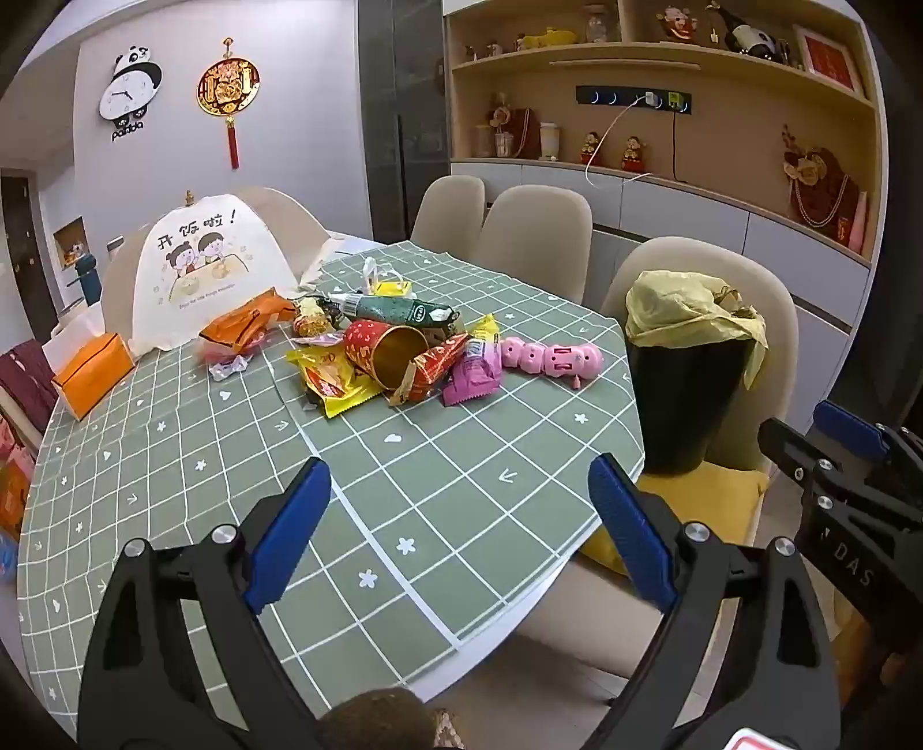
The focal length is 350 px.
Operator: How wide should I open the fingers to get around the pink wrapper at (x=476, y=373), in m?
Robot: about 0.050 metres
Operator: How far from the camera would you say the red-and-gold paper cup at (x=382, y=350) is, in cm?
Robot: about 34.2 centimetres
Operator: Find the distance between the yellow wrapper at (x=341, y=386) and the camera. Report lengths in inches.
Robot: about 14.4 inches
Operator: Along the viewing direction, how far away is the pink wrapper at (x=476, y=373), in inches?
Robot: about 13.6 inches
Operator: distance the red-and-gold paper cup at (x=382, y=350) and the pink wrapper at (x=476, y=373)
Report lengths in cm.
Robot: about 9.4 centimetres
